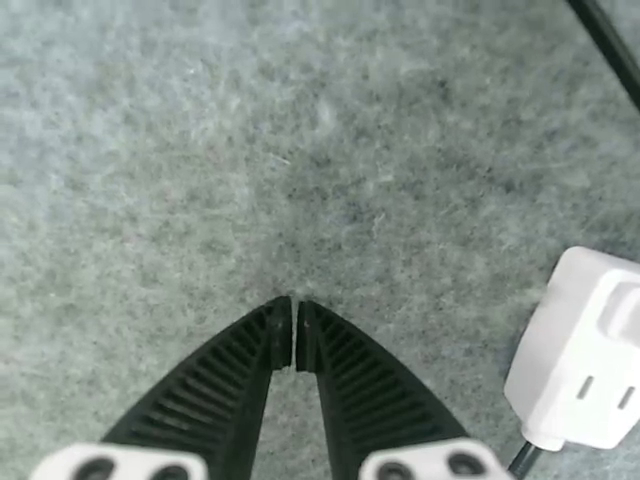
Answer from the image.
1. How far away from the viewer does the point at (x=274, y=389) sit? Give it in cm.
13.3
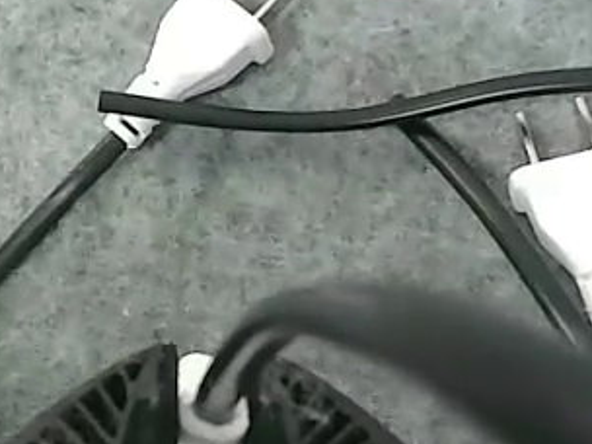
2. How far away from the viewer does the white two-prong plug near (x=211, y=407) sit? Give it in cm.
12.3
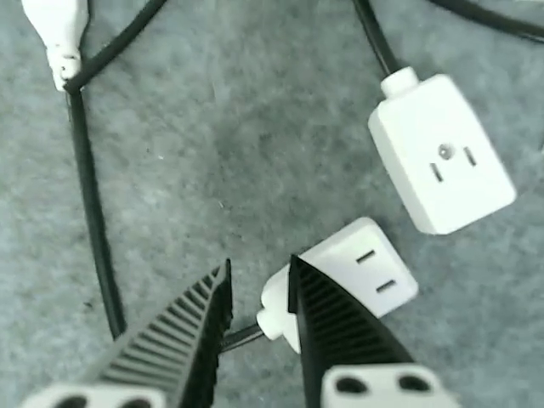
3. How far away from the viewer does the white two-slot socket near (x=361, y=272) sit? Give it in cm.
12.9
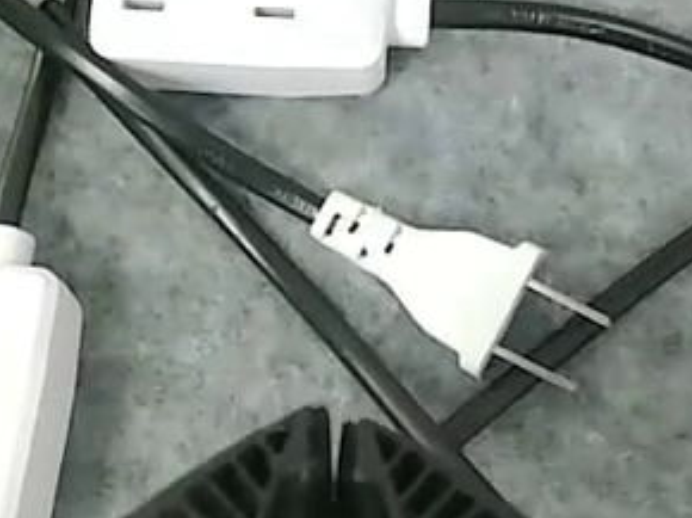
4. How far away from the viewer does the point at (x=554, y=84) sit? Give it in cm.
19.6
